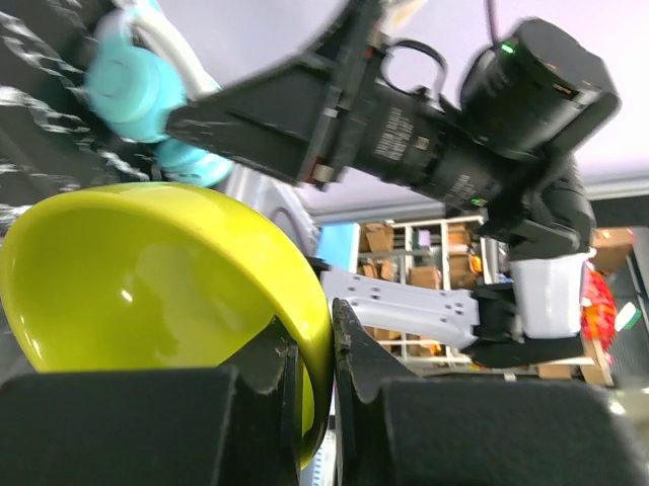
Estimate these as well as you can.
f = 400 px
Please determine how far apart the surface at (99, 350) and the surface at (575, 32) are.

They're about 23.5 inches apart.

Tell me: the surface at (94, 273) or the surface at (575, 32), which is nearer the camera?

It's the surface at (94, 273).

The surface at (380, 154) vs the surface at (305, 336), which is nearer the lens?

The surface at (305, 336) is nearer.

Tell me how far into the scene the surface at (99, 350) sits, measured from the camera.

Looks like 5.8 inches.

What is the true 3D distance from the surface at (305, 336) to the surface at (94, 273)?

Approximately 3.5 inches.

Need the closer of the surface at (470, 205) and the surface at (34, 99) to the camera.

It looks like the surface at (470, 205) is nearer.

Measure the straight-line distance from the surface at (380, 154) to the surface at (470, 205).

approx 3.0 inches

